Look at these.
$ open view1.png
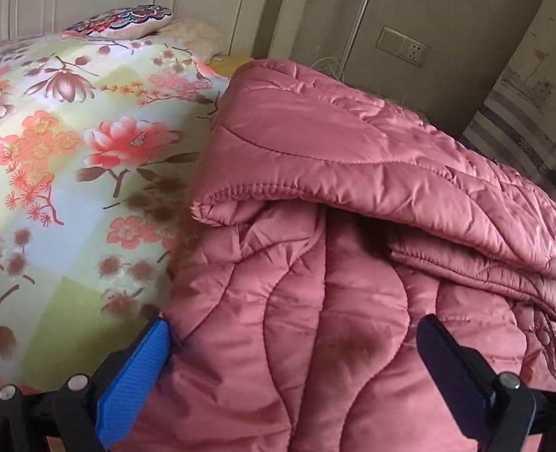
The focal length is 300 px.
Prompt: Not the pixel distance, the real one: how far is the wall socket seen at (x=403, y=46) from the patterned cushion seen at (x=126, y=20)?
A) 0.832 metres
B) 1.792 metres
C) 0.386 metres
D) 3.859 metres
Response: A

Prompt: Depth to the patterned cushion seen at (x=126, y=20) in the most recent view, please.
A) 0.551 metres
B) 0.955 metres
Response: A

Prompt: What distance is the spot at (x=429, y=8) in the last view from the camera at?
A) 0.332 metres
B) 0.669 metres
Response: B

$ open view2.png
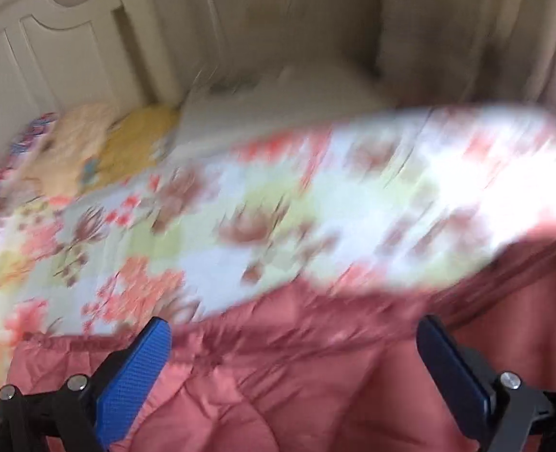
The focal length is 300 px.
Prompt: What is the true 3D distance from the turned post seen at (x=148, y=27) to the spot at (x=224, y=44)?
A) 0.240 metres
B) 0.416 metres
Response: A

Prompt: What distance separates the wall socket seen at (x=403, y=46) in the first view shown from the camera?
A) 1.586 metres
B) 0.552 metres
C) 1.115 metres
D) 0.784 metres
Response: D

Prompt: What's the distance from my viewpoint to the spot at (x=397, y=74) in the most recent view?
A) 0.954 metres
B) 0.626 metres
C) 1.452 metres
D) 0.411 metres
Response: B

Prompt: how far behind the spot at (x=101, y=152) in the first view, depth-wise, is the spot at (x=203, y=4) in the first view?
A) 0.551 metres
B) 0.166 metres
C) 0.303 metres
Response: A

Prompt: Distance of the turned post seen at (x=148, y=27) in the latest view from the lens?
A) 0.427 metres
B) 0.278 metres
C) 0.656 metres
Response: C

